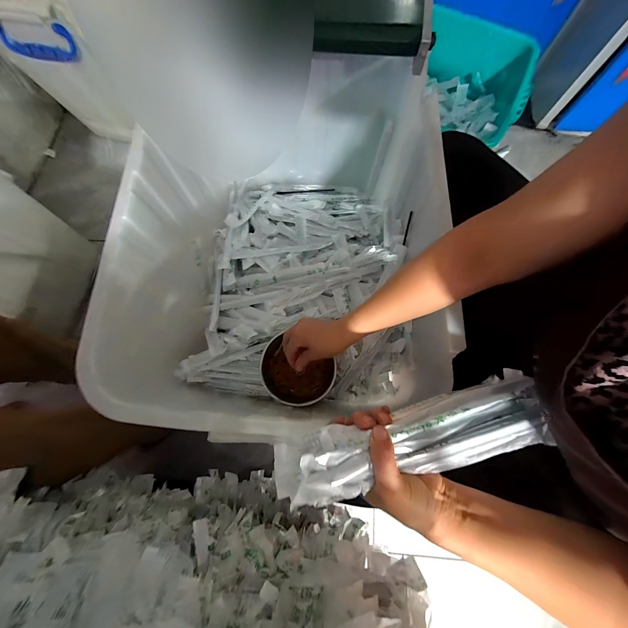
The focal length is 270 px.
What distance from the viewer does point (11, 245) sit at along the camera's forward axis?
0.61m

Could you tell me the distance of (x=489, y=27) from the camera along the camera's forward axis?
67.0 centimetres

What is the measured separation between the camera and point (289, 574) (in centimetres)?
29.4

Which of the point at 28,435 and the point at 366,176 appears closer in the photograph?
the point at 28,435

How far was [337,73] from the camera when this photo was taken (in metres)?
0.58

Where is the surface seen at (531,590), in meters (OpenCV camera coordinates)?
(0.180, 0.229, 0.224)

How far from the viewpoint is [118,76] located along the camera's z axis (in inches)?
26.88

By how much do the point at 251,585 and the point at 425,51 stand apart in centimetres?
76.5

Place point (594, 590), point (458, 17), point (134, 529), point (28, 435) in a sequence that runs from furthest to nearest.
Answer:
point (458, 17)
point (28, 435)
point (134, 529)
point (594, 590)

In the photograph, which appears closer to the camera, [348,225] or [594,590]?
[594,590]

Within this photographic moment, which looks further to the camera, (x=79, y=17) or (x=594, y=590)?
(x=79, y=17)

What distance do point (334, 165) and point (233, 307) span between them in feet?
1.70

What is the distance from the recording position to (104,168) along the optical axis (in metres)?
0.94

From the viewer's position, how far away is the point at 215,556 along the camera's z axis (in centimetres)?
31.0

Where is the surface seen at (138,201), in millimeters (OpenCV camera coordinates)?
(-284, -181, 438)

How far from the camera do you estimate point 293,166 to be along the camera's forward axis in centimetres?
80.3

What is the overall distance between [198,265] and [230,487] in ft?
1.55

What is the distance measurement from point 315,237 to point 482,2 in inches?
37.35

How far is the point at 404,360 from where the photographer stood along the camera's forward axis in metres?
0.52

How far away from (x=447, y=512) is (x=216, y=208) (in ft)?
2.50

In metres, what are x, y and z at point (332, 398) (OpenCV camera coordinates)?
(0.037, 0.166, 0.535)

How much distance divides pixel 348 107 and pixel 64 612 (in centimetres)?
91.2

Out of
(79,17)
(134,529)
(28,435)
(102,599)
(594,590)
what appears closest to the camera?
(594,590)
